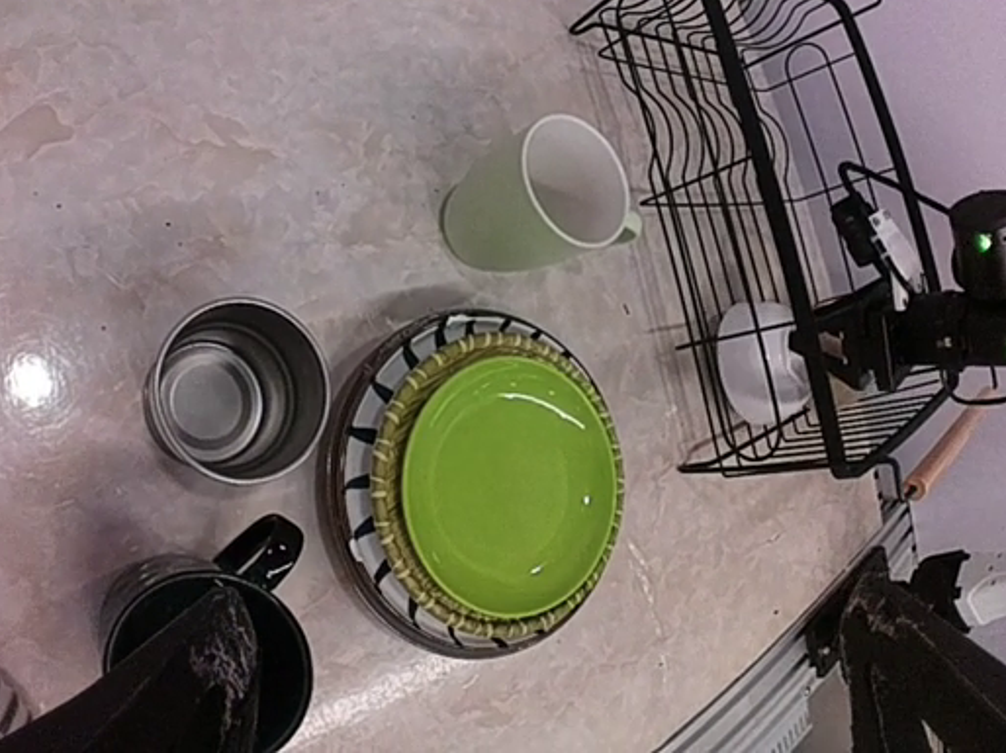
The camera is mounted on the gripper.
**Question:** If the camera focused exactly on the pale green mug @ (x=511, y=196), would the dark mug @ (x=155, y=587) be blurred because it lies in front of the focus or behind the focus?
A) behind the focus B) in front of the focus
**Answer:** B

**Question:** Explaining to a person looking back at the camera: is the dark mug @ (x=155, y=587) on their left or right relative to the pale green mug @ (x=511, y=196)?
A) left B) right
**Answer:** B

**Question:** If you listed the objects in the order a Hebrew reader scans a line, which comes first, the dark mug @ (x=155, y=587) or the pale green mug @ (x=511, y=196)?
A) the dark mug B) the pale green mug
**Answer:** B

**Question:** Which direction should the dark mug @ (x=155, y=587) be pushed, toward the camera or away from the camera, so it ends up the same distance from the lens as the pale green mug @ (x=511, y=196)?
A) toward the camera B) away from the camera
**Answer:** B

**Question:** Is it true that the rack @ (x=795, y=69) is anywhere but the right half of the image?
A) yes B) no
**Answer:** B

